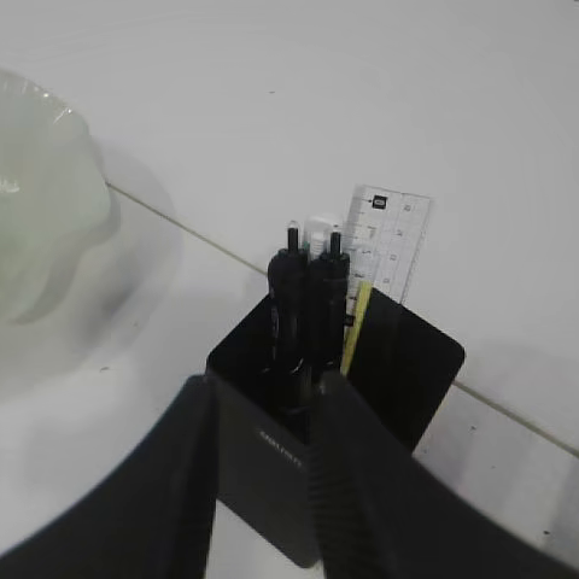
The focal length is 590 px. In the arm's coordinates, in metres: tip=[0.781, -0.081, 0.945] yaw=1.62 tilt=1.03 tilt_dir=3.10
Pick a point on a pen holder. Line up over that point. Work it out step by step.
Pen holder: pixel (263, 465)
Where the gripper would land: (194, 546)
Offset right in the picture ~ 0.020 m
Offset up in the picture ~ 0.017 m
Picture right, in the arm's axes = (cos(yaw), sin(yaw)) = (cos(1.62), sin(1.62)) = (-0.049, 0.999)
Picture up, in the arm's axes = (-sin(yaw), cos(yaw)) = (-0.999, -0.049)
Move = offset right * picture right + offset up * picture up = 0.020 * (-0.049, 0.999) + 0.017 * (-0.999, -0.049) = (-0.018, 0.019) m
Goal = tip + move = (0.781, -0.081) + (-0.018, 0.019) = (0.763, -0.062) m
Length of the move = sqrt((-0.018)**2 + 0.019**2) = 0.026 m
Lined up already (within 0.02 m)? 0.026 >= 0.02, so no
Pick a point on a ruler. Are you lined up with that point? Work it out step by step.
Ruler: pixel (386, 241)
Where the gripper would land: (194, 546)
Offset right in the picture ~ 0.060 m
Offset up in the picture ~ 0.088 m
Picture right, in the arm's axes = (cos(yaw), sin(yaw)) = (cos(1.62), sin(1.62)) = (-0.049, 0.999)
Picture up, in the arm's axes = (-sin(yaw), cos(yaw)) = (-0.999, -0.049)
Move = offset right * picture right + offset up * picture up = 0.060 * (-0.049, 0.999) + 0.088 * (-0.999, -0.049) = (-0.091, 0.056) m
Goal = tip + move = (0.781, -0.081) + (-0.091, 0.056) = (0.690, -0.025) m
Length of the move = sqrt((-0.091)**2 + 0.056**2) = 0.107 m
Lined up (within 0.02 m)? 0.107 >= 0.02, so no
